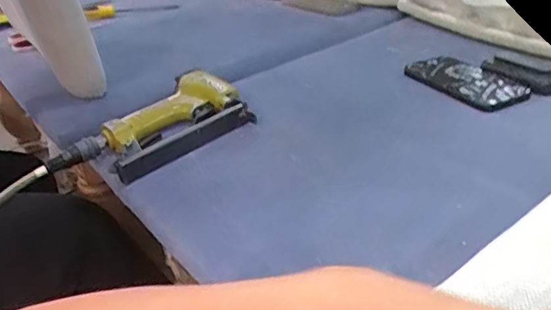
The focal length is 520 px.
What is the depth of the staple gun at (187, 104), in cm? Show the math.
Edges: (50, 170), (230, 84)
Real size across the view ≈ 23.3 cm
Size in pixels = √((230 − 50)² + (170 − 84)²) = 199 px
Distance from the camera = focal length × real size / size in pixels = 520 × 23.3 / 199 = 60.9 cm
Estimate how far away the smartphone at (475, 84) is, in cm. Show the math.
Edges: (412, 62), (517, 103)
Real size across the view ≈ 14.6 cm
Size in pixels = √((517 − 412)² + (103 − 62)²) = 113 px
Distance from the camera = focal length × real size / size in pixels = 520 × 14.6 / 113 = 67.2 cm
